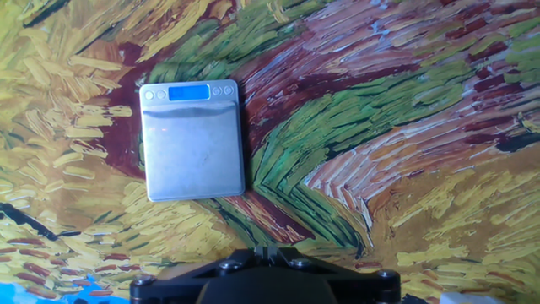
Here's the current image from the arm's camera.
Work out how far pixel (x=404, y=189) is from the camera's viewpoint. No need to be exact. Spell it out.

Forty-one centimetres

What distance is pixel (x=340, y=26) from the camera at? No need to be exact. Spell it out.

Forty-one centimetres

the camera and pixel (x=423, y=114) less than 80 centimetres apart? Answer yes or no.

Yes

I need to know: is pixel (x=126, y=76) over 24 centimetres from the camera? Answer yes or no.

Yes

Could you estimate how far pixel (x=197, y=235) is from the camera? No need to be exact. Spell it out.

Forty-one centimetres

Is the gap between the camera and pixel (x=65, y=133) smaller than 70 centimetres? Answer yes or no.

Yes

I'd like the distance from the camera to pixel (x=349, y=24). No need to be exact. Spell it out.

Forty-one centimetres

